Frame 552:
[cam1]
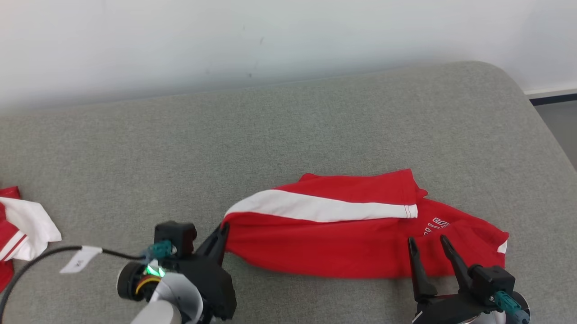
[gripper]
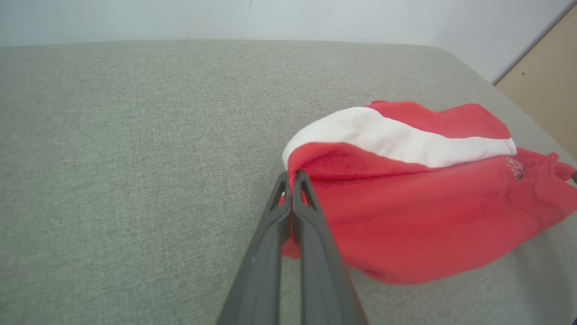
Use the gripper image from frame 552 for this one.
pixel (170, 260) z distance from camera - 0.132 meters.
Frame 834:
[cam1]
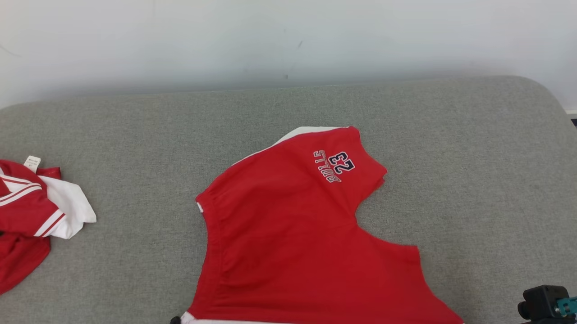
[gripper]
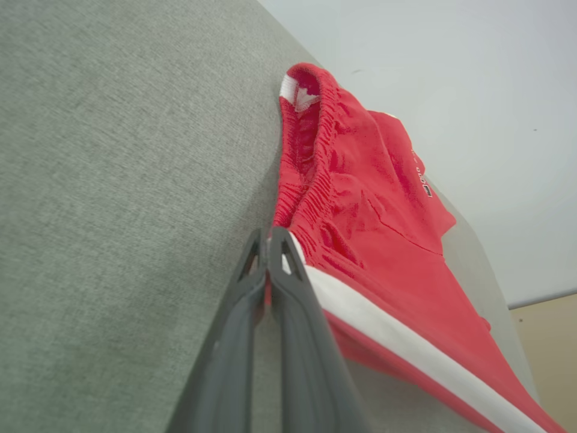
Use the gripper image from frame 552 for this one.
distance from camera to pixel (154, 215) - 0.142 meters.
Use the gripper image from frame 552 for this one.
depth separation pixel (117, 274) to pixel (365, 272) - 0.029 meters.
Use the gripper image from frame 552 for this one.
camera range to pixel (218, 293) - 0.129 meters.
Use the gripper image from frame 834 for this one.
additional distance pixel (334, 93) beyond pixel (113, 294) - 0.134 meters.
